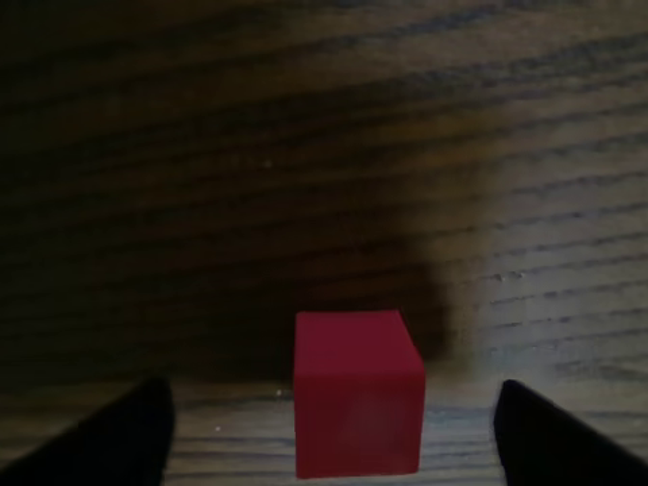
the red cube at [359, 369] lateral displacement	6 mm to the right
